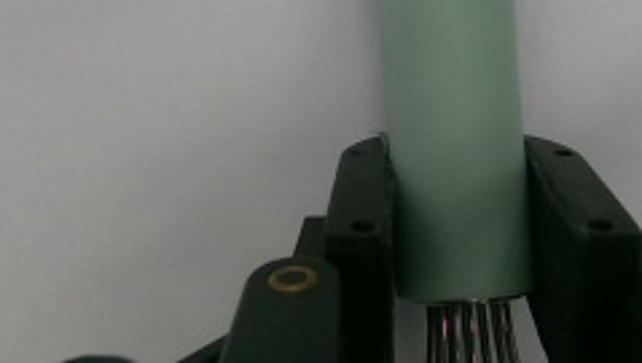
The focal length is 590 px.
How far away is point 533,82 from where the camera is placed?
0.12 metres

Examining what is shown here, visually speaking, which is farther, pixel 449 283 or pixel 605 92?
pixel 605 92

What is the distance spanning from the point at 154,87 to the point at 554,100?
0.09 meters

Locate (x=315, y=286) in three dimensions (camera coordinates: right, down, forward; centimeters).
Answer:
(0.0, 1.2, 7.0)

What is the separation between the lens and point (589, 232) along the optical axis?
2.70 inches

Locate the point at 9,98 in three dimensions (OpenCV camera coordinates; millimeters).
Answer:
(-64, -17, 128)

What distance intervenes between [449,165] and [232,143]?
0.06 m

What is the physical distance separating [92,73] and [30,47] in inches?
0.54

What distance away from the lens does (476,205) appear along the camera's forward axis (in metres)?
0.09

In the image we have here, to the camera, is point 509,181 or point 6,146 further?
point 6,146

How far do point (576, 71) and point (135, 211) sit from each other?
98 millimetres

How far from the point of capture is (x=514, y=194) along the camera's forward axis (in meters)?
0.09

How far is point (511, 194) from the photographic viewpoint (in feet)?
0.28

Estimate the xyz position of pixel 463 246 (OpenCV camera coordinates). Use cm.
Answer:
(2.1, 1.0, 8.6)

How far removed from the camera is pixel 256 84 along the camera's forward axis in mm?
125

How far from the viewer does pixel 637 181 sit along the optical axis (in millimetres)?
119

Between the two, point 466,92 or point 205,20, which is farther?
point 205,20

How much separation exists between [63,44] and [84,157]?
0.02 m

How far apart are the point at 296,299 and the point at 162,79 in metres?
0.07

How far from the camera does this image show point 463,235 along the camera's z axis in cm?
8.6

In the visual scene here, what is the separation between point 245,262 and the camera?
12.6 cm
